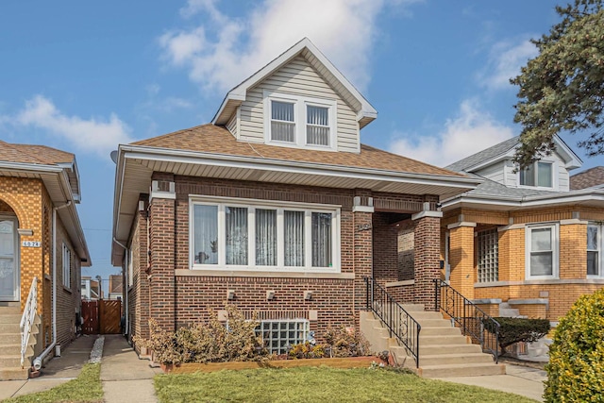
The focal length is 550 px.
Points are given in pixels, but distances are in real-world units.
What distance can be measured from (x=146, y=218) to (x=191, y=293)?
121 inches

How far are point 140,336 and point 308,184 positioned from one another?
541cm

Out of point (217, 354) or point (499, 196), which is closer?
point (217, 354)

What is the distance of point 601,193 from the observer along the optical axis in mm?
15359

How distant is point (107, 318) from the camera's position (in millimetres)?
26562

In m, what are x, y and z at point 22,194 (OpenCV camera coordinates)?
(-5.67, -0.13, 11.13)

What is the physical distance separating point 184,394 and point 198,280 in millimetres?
3711

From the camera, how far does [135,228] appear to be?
53.4 feet

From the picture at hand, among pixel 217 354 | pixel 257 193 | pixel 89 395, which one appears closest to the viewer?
pixel 89 395

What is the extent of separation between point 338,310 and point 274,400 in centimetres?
510

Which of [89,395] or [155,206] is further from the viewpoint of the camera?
[155,206]

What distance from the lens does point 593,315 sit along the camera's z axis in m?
5.73

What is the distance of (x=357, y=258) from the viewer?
1319cm

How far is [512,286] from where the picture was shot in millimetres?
16875

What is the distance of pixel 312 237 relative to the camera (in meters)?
13.1

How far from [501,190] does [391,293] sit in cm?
568

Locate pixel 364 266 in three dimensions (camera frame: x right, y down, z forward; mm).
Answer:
(1512, 1569, 13234)

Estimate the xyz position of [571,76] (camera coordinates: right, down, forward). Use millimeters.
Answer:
(5247, -2426, 10695)

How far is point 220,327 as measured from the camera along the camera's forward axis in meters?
11.2

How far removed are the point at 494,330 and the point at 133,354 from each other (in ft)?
28.3

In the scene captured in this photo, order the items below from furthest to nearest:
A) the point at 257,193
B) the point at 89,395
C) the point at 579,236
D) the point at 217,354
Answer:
the point at 579,236, the point at 257,193, the point at 217,354, the point at 89,395

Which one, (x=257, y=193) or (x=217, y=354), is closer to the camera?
(x=217, y=354)

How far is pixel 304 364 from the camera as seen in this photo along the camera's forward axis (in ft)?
35.7
